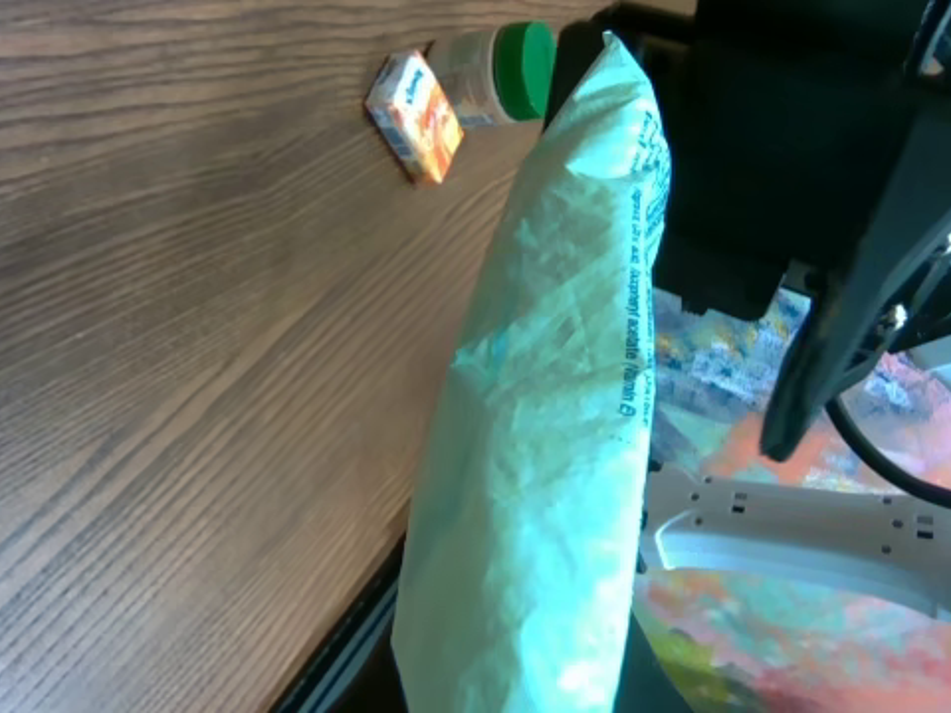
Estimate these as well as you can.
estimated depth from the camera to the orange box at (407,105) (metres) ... 0.41
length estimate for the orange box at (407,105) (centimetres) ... 8
